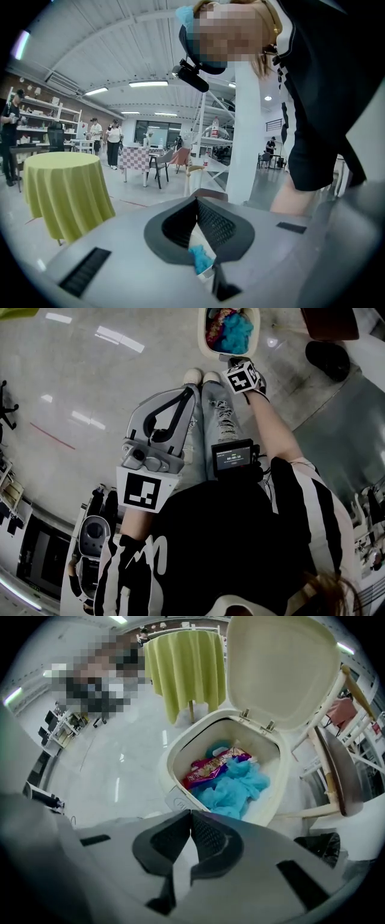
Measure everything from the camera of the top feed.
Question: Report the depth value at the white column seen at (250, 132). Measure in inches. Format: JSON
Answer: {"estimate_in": 37.0}

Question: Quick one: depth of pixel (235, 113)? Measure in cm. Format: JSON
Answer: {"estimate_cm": 111.0}

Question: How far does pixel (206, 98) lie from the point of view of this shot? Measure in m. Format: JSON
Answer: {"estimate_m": 1.643}

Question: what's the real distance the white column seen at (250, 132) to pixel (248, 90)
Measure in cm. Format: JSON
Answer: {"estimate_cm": 55.6}

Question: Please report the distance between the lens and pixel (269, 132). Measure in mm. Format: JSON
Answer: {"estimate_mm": 5613}

